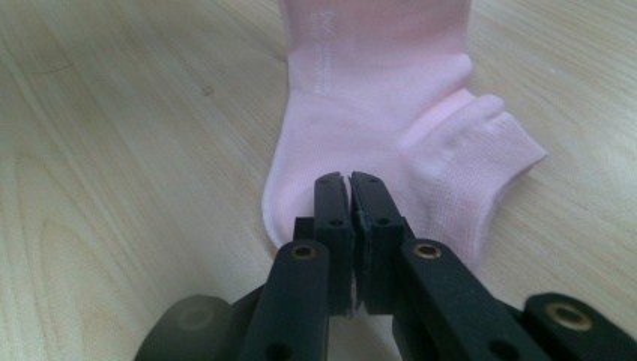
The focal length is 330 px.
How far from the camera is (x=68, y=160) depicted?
13.8 centimetres

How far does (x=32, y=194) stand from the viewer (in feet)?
0.428

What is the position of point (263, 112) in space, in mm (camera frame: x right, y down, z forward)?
(-24, -30, 146)

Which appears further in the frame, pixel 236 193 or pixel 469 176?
pixel 236 193

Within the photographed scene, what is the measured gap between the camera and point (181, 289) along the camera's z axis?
10.9 cm

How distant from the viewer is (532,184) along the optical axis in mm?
123

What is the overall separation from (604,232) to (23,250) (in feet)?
0.682

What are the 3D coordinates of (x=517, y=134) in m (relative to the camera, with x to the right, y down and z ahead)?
(0.066, -0.015, 0.107)

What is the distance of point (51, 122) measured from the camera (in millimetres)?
149

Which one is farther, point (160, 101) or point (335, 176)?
point (160, 101)

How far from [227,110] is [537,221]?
132mm

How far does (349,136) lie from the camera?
0.126m

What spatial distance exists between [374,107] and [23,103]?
166 mm

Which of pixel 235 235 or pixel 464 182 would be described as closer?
pixel 464 182

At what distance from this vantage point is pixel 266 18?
0.590ft

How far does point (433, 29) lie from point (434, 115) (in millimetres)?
49

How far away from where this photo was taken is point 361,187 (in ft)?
0.288

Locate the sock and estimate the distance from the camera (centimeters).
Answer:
[376,113], 13.3 centimeters
